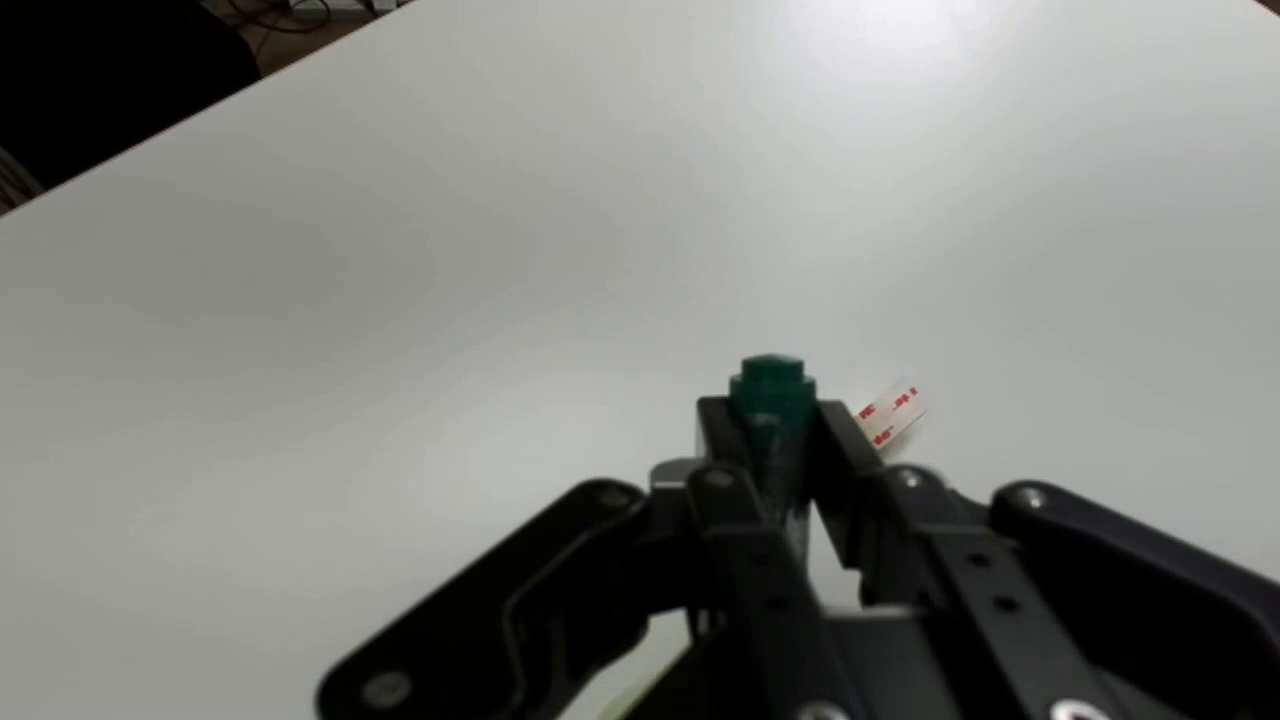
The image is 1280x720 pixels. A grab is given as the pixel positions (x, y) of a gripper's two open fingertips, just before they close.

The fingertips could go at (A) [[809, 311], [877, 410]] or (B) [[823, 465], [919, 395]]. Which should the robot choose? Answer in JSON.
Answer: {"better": "B", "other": "finger_hits_object"}

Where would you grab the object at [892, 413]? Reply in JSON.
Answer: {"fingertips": [[844, 395], [899, 459]]}

